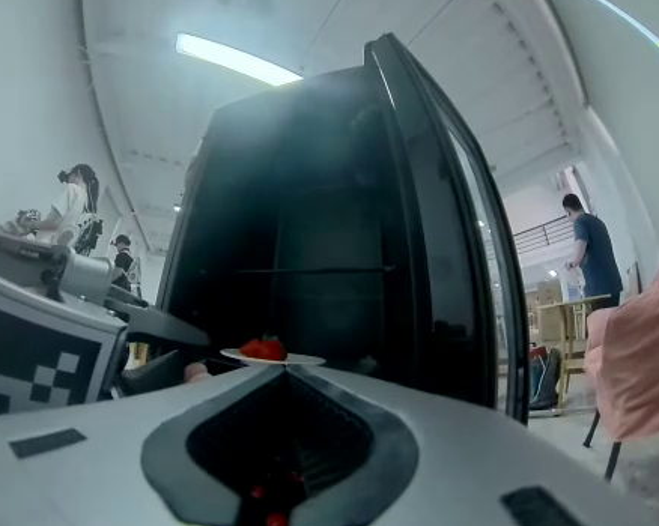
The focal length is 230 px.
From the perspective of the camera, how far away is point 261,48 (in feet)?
4.894

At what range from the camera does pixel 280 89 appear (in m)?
0.372

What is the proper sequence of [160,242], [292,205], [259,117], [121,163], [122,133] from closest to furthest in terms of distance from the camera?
[259,117] < [292,205] < [122,133] < [121,163] < [160,242]

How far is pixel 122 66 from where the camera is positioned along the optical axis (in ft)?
4.122

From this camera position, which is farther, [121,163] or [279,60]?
[121,163]

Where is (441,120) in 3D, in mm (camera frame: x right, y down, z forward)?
(122, -145, 209)

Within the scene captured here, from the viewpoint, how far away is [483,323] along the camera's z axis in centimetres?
14.8

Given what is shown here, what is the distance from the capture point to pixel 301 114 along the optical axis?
0.404 meters

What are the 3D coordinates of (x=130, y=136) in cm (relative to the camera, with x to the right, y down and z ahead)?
(-266.9, -178.1, 212.9)

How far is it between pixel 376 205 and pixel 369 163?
15.1 cm

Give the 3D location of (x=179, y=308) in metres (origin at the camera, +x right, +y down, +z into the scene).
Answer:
(-0.216, 0.070, 0.285)

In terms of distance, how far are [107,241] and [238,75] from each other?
3.979 m

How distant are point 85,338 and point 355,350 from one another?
489mm

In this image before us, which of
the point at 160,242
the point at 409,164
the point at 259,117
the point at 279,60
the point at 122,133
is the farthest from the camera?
the point at 160,242

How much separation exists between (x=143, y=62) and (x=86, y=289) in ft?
9.418

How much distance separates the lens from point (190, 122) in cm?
216.8

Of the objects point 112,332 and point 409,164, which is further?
point 409,164

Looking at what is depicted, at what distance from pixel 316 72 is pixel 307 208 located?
6.638ft

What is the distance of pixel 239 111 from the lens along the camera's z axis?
39.3 centimetres

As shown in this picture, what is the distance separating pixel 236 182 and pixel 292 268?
0.832 ft

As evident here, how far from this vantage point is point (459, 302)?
0.533 ft

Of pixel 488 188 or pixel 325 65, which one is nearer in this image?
pixel 488 188

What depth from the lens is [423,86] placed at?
0.230 m
